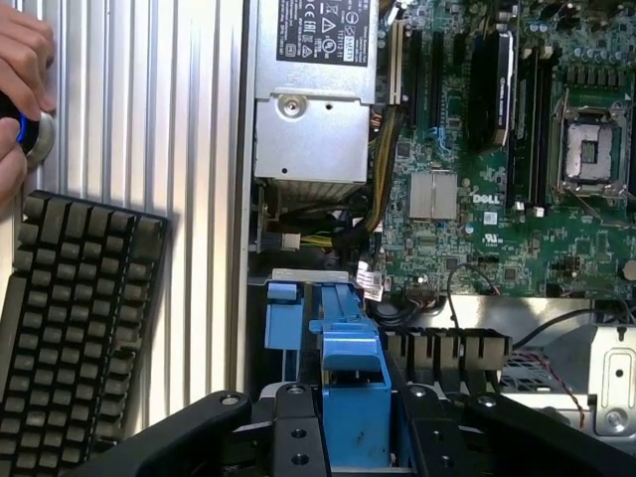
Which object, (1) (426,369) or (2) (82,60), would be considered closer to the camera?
(1) (426,369)

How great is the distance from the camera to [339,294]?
20.4 centimetres

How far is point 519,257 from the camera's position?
378mm

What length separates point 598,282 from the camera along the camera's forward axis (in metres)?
0.384

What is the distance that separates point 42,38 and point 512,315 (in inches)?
20.03

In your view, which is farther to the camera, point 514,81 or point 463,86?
point 463,86

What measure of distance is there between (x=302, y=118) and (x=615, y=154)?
343mm

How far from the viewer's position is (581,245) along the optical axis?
0.382m

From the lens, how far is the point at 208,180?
1.256ft

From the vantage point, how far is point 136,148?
1.239ft

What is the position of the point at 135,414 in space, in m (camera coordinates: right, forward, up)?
(-0.179, 0.382, -0.169)

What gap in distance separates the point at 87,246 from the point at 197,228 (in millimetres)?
96

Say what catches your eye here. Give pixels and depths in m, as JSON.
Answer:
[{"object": "round knob", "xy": [38, 139], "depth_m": 0.352}, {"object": "keyboard", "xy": [76, 318], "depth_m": 0.346}]

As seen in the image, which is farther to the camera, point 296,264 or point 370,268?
point 370,268

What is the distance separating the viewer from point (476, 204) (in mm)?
374

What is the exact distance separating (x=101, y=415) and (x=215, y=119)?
29.5 cm

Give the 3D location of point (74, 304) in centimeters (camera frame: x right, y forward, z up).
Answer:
(-21.8, 34.7, -5.5)

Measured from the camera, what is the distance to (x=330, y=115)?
217 millimetres
